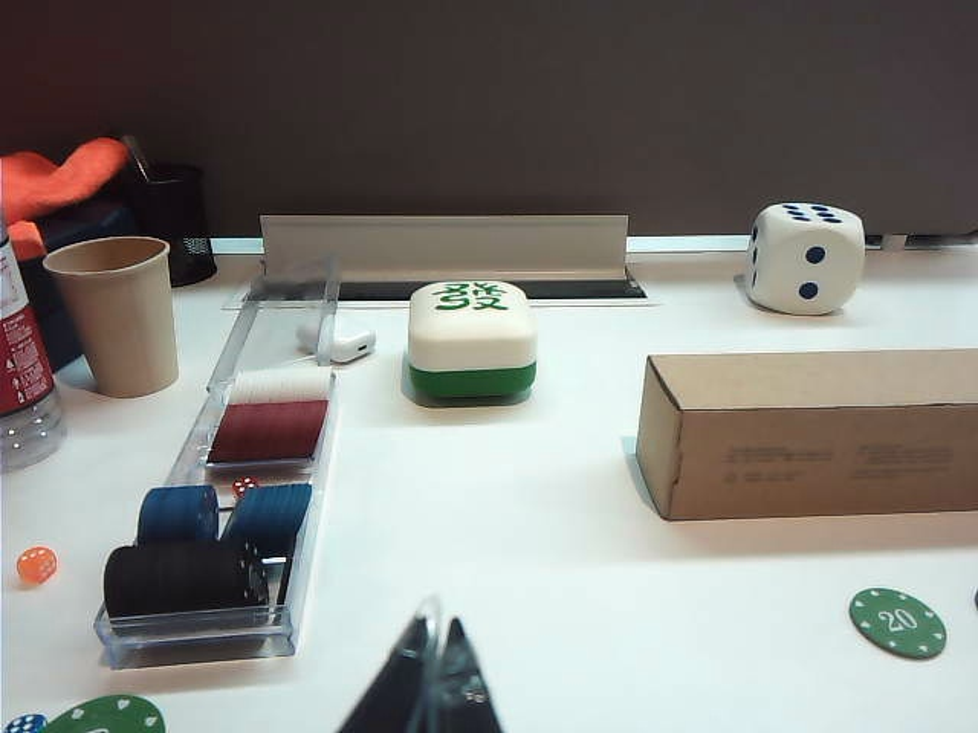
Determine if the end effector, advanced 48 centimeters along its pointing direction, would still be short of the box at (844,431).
nope
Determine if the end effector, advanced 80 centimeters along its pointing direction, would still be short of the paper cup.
nope
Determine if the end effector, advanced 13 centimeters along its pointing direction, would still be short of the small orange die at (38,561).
yep
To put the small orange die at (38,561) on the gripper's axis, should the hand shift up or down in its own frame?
down
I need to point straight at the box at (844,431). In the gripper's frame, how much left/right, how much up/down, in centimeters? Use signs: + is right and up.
[17.9, -11.8]
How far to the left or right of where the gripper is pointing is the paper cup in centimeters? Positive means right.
-23.8
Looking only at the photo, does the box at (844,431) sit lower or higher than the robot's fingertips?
higher
